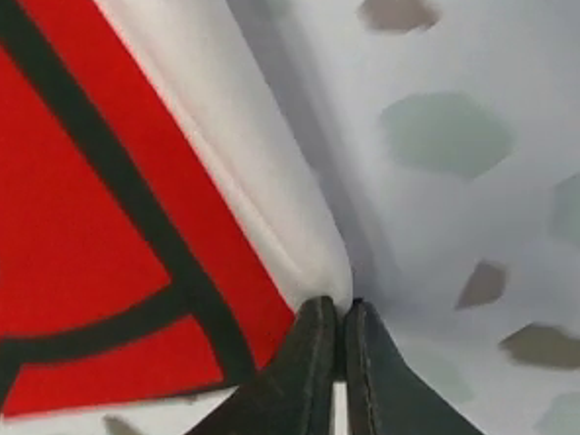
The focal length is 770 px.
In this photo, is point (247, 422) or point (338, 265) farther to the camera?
point (338, 265)

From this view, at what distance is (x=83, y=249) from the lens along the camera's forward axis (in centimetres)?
14.6

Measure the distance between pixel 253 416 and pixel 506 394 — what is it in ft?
0.272

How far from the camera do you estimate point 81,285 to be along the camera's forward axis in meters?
0.152

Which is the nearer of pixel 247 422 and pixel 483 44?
pixel 247 422

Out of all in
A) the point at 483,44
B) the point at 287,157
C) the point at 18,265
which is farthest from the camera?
the point at 18,265

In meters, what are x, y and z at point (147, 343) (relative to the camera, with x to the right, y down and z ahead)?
(-0.028, 0.026, 0.158)

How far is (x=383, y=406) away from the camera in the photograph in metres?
0.090

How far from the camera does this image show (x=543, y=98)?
0.369 ft

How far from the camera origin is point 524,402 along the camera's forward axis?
6.04 inches

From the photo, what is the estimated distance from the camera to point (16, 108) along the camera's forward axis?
131mm

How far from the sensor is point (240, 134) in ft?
0.415

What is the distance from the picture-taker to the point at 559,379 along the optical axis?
146 mm

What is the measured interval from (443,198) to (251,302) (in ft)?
0.136

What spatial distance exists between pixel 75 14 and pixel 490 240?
0.251 feet

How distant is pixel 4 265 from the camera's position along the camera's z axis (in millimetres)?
153

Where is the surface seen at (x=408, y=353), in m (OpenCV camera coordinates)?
(0.024, 0.028, 0.156)

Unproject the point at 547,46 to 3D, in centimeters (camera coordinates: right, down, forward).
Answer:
(3.7, -2.4, 10.7)

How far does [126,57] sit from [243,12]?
0.020m

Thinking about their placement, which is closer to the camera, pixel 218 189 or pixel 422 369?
pixel 218 189

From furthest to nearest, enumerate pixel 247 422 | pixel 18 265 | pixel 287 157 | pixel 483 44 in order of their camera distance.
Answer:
pixel 18 265, pixel 287 157, pixel 483 44, pixel 247 422

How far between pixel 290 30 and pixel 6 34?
1.74 inches
